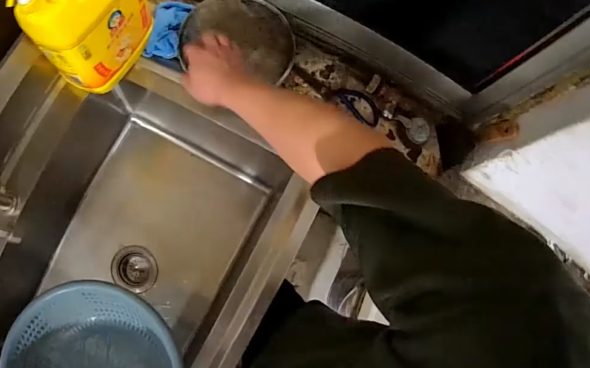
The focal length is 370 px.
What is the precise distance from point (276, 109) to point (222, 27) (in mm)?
347

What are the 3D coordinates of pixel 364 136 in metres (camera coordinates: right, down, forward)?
(0.067, -0.045, 0.349)

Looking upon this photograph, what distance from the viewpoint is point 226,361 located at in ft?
1.85

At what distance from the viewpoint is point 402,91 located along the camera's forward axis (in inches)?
27.48

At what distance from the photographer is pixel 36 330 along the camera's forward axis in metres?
0.49

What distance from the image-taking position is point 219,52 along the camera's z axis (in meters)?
0.52

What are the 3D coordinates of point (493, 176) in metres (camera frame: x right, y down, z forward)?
(0.395, -0.019, 0.662)

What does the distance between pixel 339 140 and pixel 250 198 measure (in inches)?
33.01

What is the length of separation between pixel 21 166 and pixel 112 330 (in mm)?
348

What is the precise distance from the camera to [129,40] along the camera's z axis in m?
0.55

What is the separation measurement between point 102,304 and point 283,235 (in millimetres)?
347

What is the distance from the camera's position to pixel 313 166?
376 millimetres

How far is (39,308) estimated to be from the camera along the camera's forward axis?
0.51 metres

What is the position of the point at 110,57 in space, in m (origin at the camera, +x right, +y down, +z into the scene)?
(-0.290, -0.209, 0.521)

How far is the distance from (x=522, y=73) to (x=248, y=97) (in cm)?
48.2

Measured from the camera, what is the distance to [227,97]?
48.4 cm

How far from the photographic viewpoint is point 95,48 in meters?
0.47
